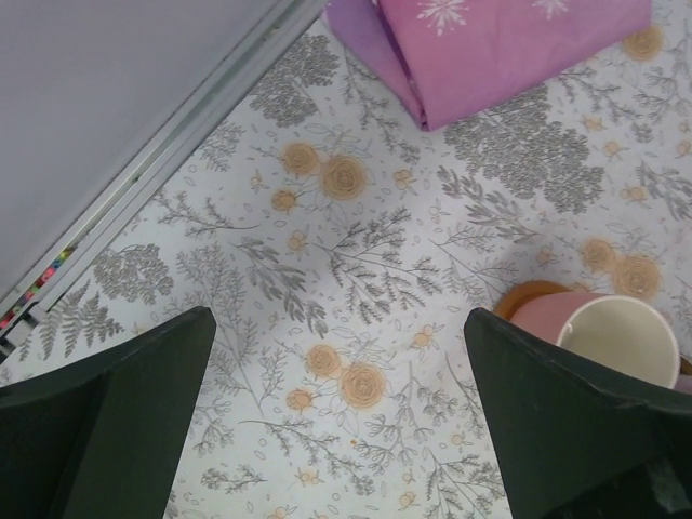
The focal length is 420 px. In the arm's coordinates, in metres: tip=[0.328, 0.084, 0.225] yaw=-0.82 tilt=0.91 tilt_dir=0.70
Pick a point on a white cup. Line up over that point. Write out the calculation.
White cup: pixel (619, 332)
Where the gripper would land: (328, 296)
Gap right in the picture ≈ 0.210 m
Gap up in the picture ≈ -0.025 m
Picture right, in the arm's axes = (cos(yaw), sin(yaw)) = (cos(-0.82), sin(-0.82)) = (0.682, -0.731)
Picture up, in the arm's axes = (-sin(yaw), cos(yaw)) = (0.731, 0.682)
Move = gap right * picture right + gap up * picture up = 0.210 * (0.682, -0.731) + (-0.025) * (0.731, 0.682) = (0.125, -0.171) m
Goal = tip + move = (0.328, 0.084) + (0.125, -0.171) = (0.453, -0.087) m
Length of the move = sqrt(0.125^2 + (-0.171)^2) = 0.212 m
Already lined up (within 0.02 m)? 0.212 >= 0.02, so no
